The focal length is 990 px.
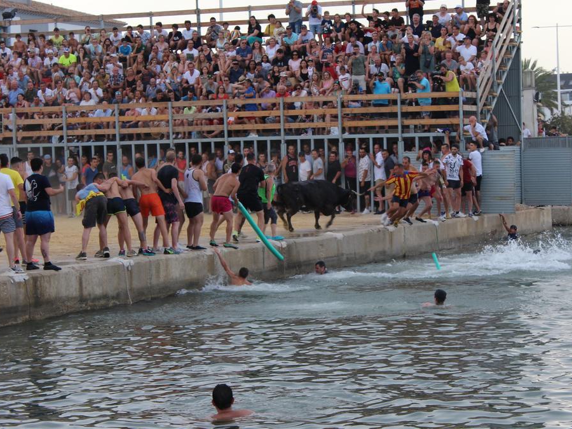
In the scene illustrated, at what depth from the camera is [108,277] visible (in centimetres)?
1440

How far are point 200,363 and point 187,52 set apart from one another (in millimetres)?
18445

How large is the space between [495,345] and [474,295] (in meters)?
3.75

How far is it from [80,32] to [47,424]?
2481 centimetres

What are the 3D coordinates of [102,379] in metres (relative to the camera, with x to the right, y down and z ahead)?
(-1.87, 1.68, 10.17)

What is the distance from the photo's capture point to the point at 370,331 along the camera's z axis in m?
12.4

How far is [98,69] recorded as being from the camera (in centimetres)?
2906

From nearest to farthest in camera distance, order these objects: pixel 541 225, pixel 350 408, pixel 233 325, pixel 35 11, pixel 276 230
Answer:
pixel 350 408, pixel 233 325, pixel 276 230, pixel 541 225, pixel 35 11

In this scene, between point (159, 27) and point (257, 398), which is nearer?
point (257, 398)

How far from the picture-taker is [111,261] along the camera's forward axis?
47.9ft

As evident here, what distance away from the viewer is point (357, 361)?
10.7m

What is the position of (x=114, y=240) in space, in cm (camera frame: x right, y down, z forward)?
(-332, 51, 1933)

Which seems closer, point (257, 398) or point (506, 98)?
point (257, 398)

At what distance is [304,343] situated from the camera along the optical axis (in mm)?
11678

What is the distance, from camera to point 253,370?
34.1ft

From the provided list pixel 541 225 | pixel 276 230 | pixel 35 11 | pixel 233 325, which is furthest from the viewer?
pixel 35 11

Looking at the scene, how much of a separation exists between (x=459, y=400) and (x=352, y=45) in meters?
17.2

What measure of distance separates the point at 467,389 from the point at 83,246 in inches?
296

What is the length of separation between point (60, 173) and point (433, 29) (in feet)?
36.0

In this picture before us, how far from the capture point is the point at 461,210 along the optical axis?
2406 cm

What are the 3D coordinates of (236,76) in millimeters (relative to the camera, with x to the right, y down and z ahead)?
(-1333, -3733, 26930)

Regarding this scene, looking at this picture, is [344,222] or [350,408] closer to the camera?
[350,408]

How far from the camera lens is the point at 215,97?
87.5 feet
